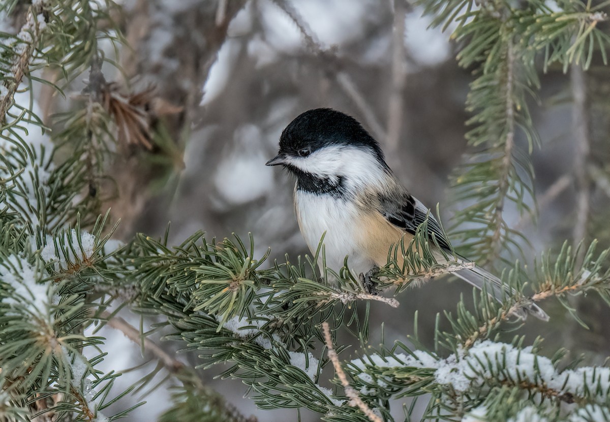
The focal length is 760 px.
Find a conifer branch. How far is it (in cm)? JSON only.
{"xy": [505, 158], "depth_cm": 30.1}
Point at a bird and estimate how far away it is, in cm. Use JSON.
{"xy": [360, 200], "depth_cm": 31.2}
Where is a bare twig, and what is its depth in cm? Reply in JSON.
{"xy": [579, 157], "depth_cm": 33.7}
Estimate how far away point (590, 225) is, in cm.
33.4
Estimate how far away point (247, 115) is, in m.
0.410
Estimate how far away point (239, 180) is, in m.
0.423
